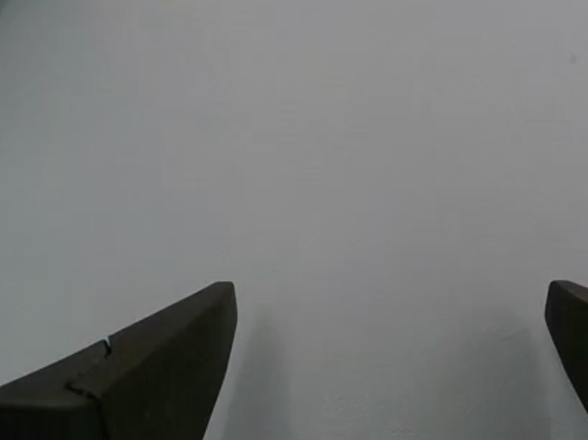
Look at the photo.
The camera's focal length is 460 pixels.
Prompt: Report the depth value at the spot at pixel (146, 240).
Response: 6.0 in

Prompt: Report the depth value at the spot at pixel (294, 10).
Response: 8.5 in

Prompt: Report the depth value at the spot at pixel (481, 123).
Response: 6.2 in

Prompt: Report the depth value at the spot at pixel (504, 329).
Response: 4.5 in

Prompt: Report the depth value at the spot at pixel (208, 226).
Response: 6.0 in

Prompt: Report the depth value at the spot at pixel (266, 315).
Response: 5.1 in

